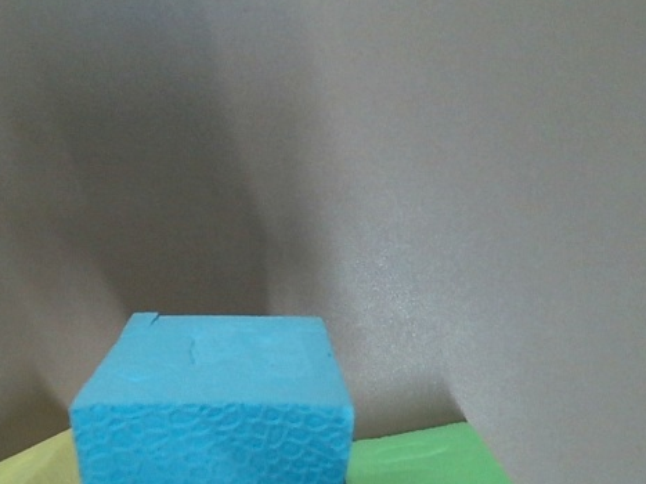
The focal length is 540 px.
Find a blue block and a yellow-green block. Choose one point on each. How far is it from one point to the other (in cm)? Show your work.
Blue block: at (215, 422), depth ≈ 11.2 cm
Yellow-green block: at (441, 475), depth ≈ 20.8 cm
Difference in the image plane ≈ 9.4 cm
Depth difference = 20.8 - 11.2 = 9.6 cm
Straight-line distance = √(difference in the image plane² + depth difference²) = √(9.4² + 9.6²) = 13.4 cm
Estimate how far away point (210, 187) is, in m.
0.229
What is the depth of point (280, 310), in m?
0.236
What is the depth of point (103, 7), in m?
0.220
